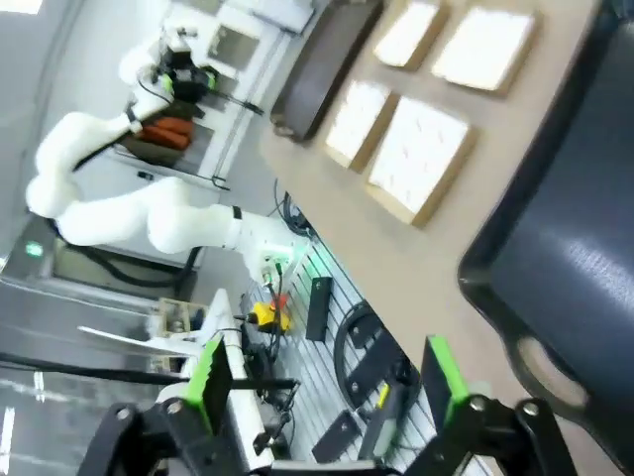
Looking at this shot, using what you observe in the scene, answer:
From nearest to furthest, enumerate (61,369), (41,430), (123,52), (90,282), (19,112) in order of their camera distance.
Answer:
(61,369) < (41,430) < (19,112) < (123,52) < (90,282)

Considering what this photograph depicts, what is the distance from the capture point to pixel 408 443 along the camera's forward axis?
51.9 cm

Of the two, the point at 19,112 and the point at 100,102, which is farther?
the point at 100,102

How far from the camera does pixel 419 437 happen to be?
1.669 ft

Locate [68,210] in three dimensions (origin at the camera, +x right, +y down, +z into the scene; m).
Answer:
(-0.604, -0.088, 0.726)

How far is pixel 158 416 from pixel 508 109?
426 mm

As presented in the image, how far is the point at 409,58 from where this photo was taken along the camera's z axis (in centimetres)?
49.1

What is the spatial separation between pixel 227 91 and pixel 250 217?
11.047 feet

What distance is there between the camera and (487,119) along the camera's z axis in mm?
376

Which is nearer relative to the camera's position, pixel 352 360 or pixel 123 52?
pixel 352 360

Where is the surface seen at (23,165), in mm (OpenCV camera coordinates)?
(-3126, -866, 2831)

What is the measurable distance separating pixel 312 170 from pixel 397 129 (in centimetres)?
26.4

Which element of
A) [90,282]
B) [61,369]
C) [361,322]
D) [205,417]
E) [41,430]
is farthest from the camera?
[90,282]

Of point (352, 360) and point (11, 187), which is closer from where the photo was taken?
point (352, 360)

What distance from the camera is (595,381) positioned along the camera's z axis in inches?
8.49

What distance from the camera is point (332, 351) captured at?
2.484ft

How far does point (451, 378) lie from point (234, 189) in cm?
401.7

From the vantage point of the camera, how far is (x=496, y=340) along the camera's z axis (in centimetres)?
31.3

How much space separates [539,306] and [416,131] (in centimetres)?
27.2

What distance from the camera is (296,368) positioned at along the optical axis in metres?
0.852

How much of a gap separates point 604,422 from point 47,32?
388.8 centimetres

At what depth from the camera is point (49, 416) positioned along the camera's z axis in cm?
182.1

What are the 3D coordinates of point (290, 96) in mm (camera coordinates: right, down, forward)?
(-72, -399, 901)
